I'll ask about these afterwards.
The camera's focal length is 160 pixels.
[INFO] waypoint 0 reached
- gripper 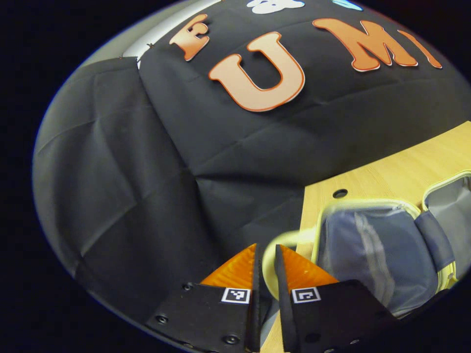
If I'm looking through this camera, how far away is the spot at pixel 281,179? That's 65.3 cm.
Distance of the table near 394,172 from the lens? Roughly 34.1 cm.
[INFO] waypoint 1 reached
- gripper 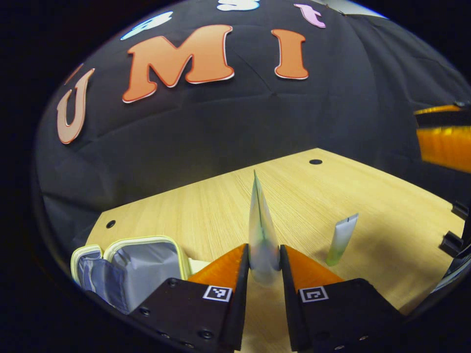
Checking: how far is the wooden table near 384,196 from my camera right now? About 28.8 cm from the camera.
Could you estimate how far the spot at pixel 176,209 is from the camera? The depth is 46.8 cm.
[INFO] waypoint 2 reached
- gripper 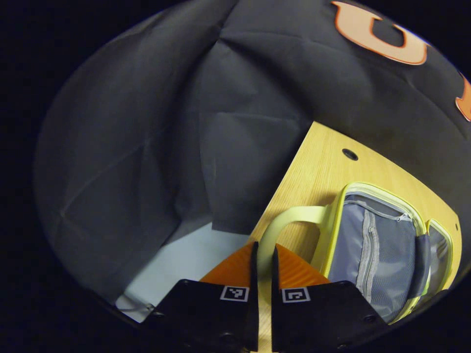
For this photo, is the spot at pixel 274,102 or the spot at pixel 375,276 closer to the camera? The spot at pixel 375,276 is the nearer one.
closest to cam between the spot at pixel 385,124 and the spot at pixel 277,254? Looks like the spot at pixel 277,254.
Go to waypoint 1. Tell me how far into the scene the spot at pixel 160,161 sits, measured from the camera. That's 53.2 cm.
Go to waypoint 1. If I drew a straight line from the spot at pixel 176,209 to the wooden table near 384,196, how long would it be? 63.0 cm or so.
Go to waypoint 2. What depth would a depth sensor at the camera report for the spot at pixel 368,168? Its depth is about 34.3 cm.
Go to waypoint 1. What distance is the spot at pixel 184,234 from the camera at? The spot at pixel 184,234 sits about 35.6 cm away.
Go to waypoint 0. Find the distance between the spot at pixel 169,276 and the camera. Roughly 43.6 cm.
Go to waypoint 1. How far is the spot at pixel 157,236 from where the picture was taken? Around 25.1 cm.
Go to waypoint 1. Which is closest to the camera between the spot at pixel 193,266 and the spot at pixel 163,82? Looks like the spot at pixel 193,266.
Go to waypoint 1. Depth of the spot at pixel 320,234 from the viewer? Somewhere near 26.4 cm.
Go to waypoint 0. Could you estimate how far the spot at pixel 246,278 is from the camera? 8.3 cm.
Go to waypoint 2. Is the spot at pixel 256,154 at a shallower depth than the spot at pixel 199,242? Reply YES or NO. YES
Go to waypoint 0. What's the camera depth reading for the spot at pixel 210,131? It's about 61.0 cm away.
